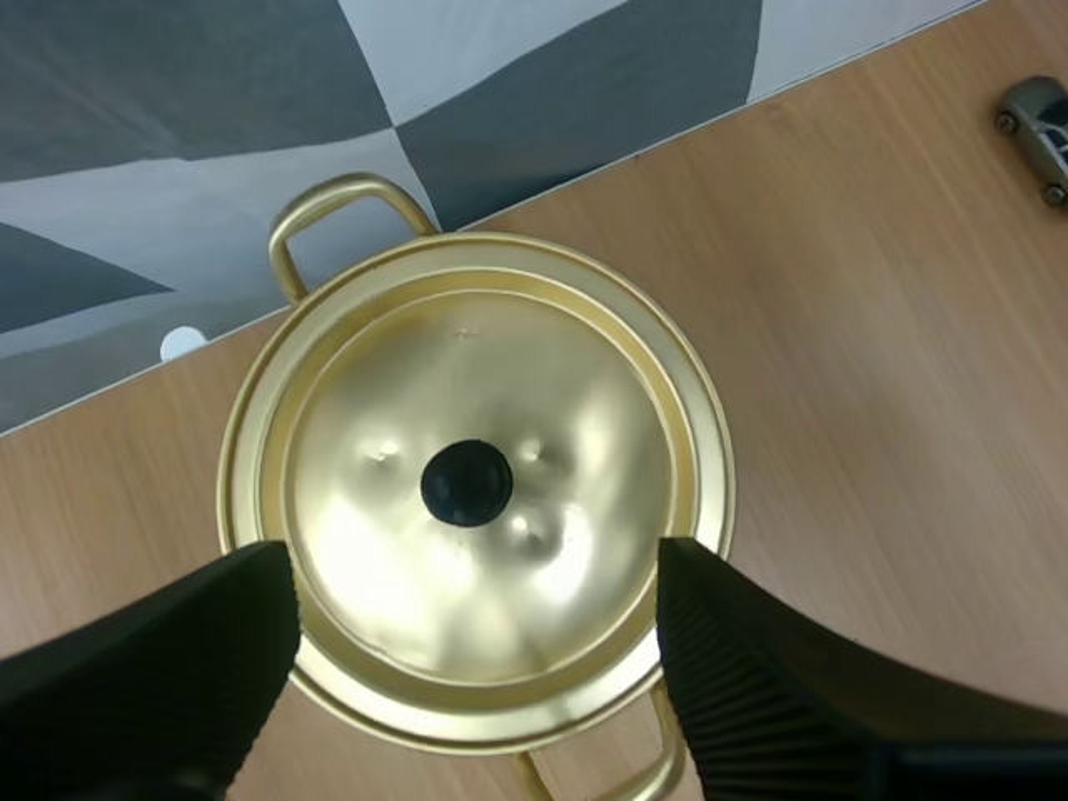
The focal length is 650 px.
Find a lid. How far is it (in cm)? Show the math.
Pixel: (553, 418)
Edge pixels: (369, 731), (556, 245)
Apparent size = √((556 - 369)² + (731 - 245)²) = 521 px
Real size ≈ 17.2 cm
Distance from the camera = focal length × real size / apparent size = 650 × 17.2 / 521 = 21.5 cm
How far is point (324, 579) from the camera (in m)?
0.22
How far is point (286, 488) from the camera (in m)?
0.22
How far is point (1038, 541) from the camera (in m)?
0.28
